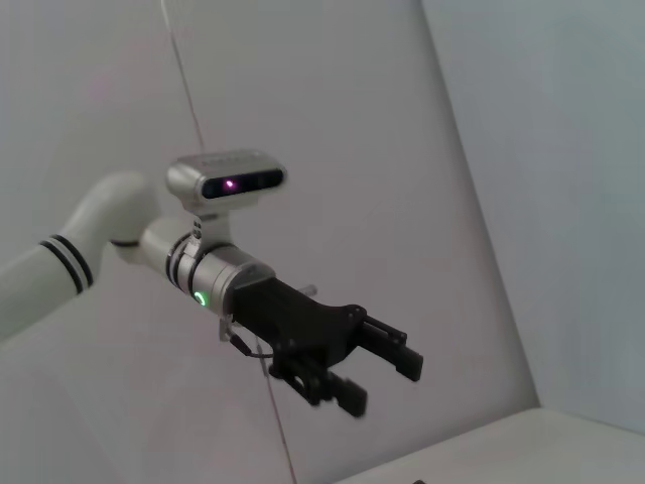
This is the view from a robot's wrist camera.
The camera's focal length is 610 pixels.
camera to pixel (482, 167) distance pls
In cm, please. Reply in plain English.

Pixel (482, 167) has a depth from the camera of 84.7 cm.

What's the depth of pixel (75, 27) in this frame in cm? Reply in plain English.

Pixel (75, 27) sits 76.2 cm from the camera.

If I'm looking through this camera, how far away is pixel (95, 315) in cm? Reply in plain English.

The scene depth at pixel (95, 315) is 76.2 cm.

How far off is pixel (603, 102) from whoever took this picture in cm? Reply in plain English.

The depth of pixel (603, 102) is 61.9 cm.

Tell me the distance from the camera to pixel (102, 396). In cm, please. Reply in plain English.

Along the camera's viewing axis, pixel (102, 396) is 75.7 cm out.

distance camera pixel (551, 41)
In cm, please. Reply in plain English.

The scene depth at pixel (551, 41) is 66.0 cm.

